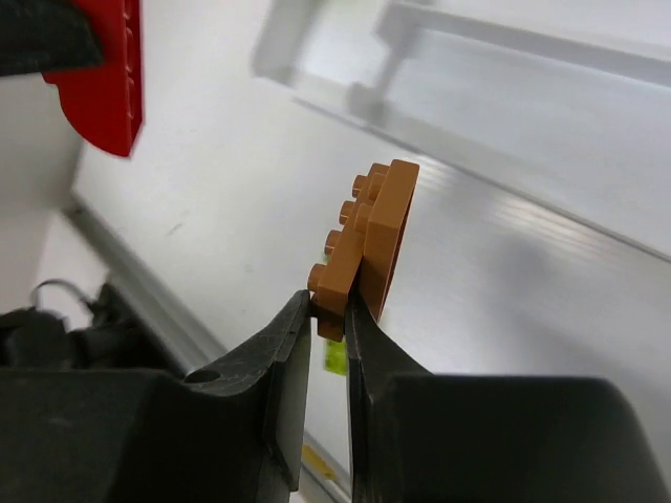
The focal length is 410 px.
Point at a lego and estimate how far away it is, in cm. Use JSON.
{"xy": [367, 245], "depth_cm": 12.9}
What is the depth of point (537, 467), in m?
0.030
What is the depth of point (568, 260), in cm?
23.6
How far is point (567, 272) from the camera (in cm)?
23.7
